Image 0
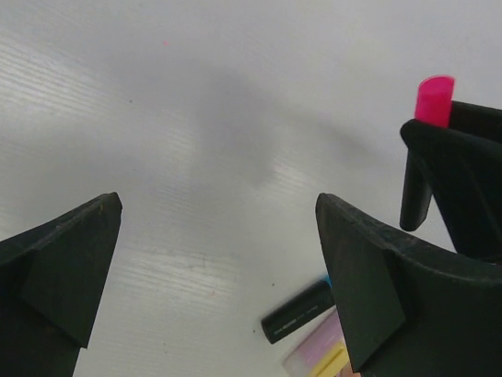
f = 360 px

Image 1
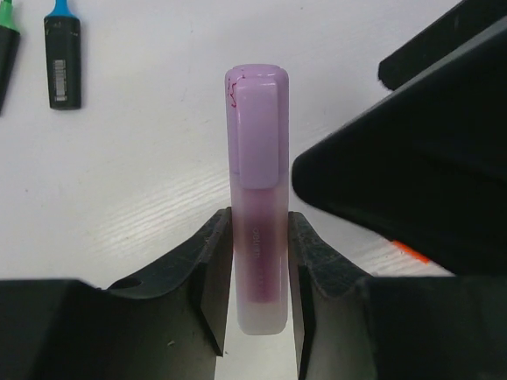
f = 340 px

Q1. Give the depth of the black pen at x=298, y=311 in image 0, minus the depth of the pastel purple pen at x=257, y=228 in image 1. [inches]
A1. 7.4in.

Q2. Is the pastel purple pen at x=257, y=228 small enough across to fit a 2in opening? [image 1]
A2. Yes.

